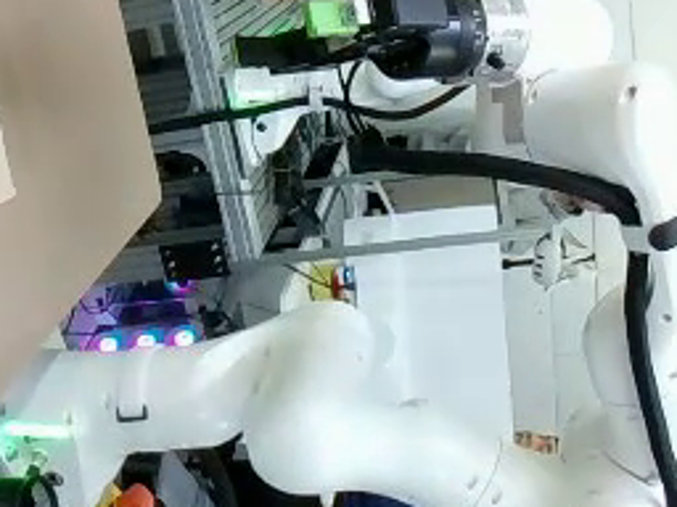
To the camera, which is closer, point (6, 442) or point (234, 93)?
point (6, 442)

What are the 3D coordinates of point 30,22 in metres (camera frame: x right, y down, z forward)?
(-0.281, -0.218, 0.841)

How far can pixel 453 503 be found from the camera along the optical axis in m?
0.88

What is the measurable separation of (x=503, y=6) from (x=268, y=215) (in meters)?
1.42

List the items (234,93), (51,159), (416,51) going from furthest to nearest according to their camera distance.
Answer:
(234,93), (51,159), (416,51)

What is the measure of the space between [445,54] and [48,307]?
42.1 cm

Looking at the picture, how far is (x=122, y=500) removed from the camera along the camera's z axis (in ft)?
3.50

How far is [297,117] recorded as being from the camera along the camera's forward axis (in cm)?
222.1

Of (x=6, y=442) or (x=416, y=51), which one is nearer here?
(x=416, y=51)

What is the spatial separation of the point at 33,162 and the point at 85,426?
0.28 m

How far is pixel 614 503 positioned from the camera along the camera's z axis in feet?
2.70

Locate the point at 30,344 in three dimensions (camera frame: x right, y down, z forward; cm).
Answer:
(-26.6, 7.7, 79.8)

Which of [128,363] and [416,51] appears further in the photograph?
[128,363]

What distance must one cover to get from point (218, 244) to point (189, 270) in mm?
88

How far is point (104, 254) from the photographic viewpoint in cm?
96.7

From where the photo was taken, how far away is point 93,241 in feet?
3.09

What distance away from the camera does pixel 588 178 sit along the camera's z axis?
2.398 feet

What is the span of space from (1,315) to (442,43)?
1.362ft

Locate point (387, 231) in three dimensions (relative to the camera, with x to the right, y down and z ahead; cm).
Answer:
(11.7, -5.4, 228.5)

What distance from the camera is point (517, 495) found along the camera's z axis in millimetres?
870

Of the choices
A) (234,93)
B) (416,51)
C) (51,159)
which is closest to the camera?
(416,51)

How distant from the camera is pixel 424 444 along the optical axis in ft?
2.90

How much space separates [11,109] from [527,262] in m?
2.52
